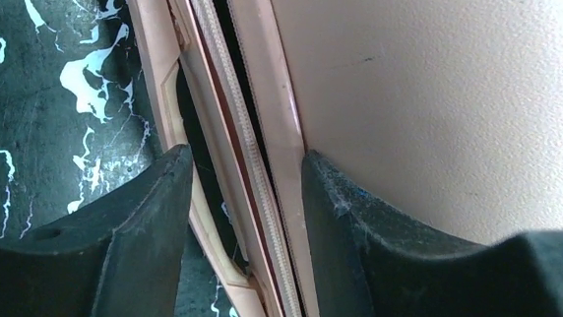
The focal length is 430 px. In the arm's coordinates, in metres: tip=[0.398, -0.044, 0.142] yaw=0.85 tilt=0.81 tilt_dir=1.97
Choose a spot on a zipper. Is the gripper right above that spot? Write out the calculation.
Zipper: at (260, 181)
Spot straight below the gripper: (238, 151)
Gap right in the image ~ 0.007 m
Gap up in the image ~ -0.011 m
Image right, in the arm's axes = (cos(yaw), sin(yaw)) = (cos(0.85), sin(0.85)) = (0.660, 0.751)
Image up, in the arm's axes = (-sin(yaw), cos(yaw)) = (-0.751, 0.660)
Move = gap right * image right + gap up * image up = 0.007 * (0.660, 0.751) + (-0.011) * (-0.751, 0.660) = (0.013, -0.002) m
Goal = tip + move = (0.398, -0.044) + (0.013, -0.002) = (0.411, -0.046) m
Distance to move = sqrt(0.013**2 + (-0.002)**2) = 0.013 m
Lined up (within 0.02 m)? 0.013 < 0.02, so yes
